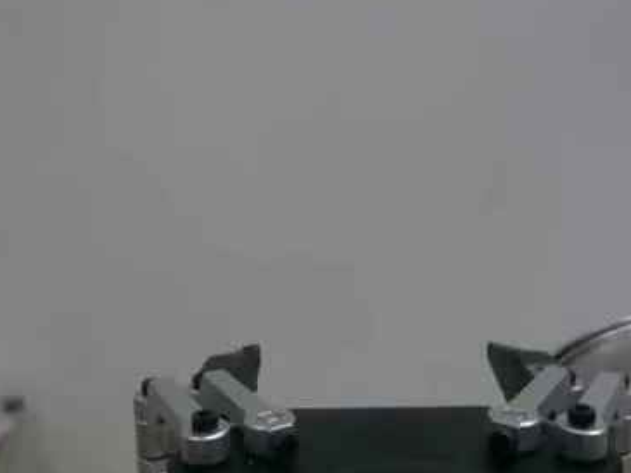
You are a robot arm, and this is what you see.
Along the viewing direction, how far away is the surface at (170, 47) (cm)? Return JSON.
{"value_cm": 62.4}
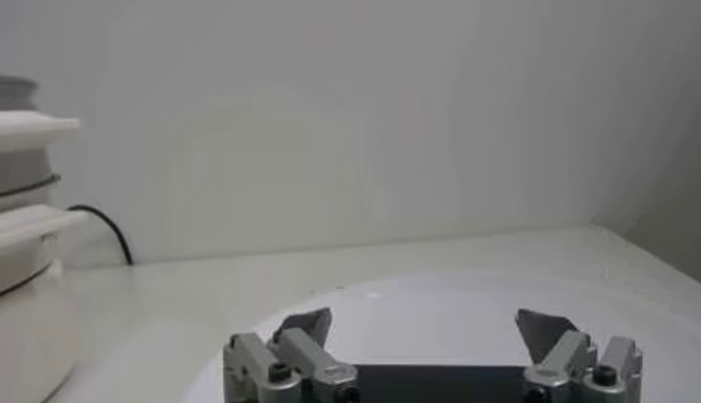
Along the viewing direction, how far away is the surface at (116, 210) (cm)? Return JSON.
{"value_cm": 67.9}
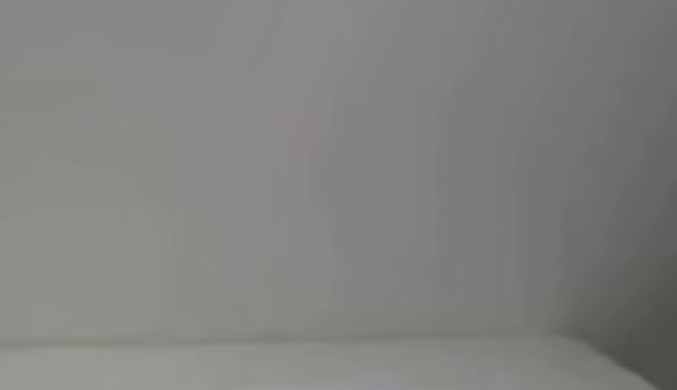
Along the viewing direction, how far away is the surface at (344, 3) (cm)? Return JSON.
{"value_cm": 65.7}
